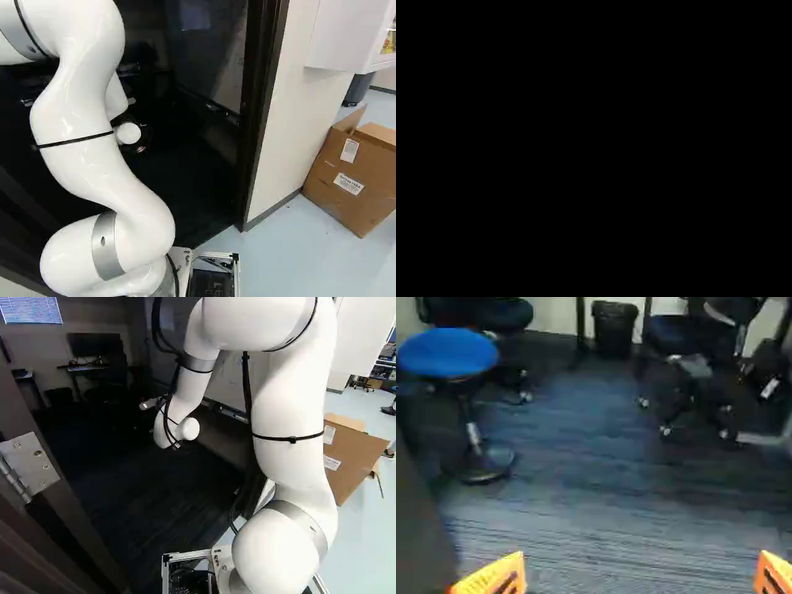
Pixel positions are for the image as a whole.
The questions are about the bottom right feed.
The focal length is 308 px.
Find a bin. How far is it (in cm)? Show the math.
Location: (615, 328)
Endpoints: (594, 327), (632, 333)
Span in pixels = sqrt((632 - 594)**2 + (333 - 327)**2) = 38 px
Actual span ~ 31.0 cm
Distance = focal length * actual span / span in pixels = 308 * 31.0 / 38 = 251.3 cm
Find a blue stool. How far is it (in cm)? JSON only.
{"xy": [448, 354], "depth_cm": 106.6}
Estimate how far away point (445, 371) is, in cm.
101.9
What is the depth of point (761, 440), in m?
1.774
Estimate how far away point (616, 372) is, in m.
2.479
